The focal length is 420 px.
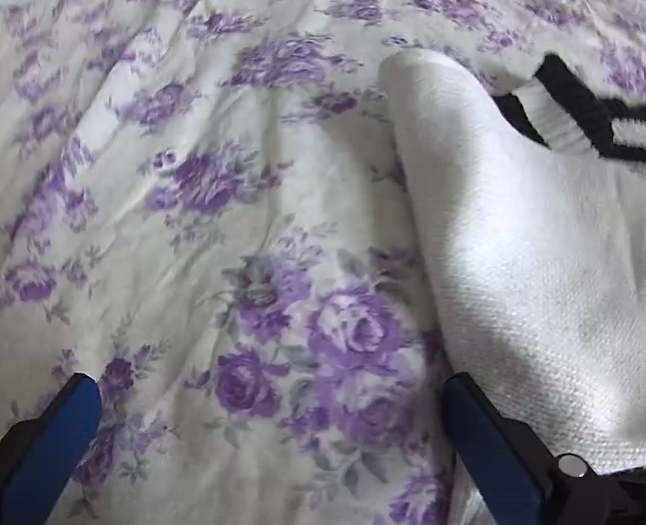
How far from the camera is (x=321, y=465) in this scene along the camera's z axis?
0.096 metres

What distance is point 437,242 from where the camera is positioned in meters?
0.131

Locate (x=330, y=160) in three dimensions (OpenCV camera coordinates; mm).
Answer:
(4, -40, 161)

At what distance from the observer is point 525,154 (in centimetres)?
16.6

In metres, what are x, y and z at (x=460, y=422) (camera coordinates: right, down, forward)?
(0.036, 0.041, 0.099)

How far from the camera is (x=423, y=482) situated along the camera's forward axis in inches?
3.74

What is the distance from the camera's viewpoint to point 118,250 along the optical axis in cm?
14.3

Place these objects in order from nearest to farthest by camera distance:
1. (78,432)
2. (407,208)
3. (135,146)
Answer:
(78,432), (407,208), (135,146)

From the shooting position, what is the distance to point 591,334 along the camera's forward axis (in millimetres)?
120

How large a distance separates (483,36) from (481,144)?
0.546ft

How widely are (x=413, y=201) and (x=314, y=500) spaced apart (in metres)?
0.102

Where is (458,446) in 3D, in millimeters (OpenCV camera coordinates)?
(36, 47, 98)

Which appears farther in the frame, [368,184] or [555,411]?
[368,184]

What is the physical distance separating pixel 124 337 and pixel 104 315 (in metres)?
0.013

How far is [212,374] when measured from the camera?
11.2 centimetres

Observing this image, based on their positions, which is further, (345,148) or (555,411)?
(345,148)

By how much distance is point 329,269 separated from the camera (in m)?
0.131

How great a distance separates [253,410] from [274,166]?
9.5 cm

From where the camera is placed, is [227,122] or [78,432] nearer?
[78,432]

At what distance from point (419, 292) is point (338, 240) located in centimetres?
3.1

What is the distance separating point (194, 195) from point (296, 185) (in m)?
0.042

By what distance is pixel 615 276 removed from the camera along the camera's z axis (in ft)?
0.436

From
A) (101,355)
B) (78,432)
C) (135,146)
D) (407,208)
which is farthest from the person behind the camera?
(135,146)
